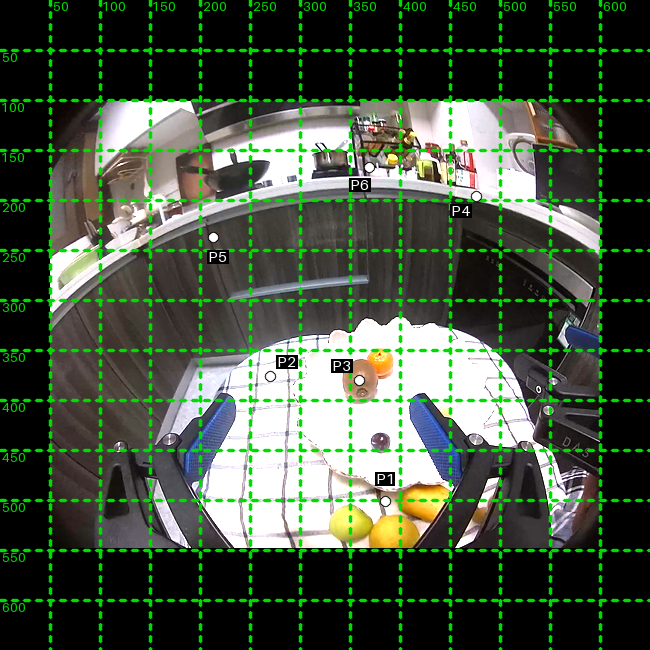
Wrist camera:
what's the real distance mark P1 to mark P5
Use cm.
approx. 89.1 centimetres
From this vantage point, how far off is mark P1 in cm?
approx. 19.5 centimetres
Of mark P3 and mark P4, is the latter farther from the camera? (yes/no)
yes
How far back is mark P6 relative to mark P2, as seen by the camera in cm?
approx. 38.0 centimetres
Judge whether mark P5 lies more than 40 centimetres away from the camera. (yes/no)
yes
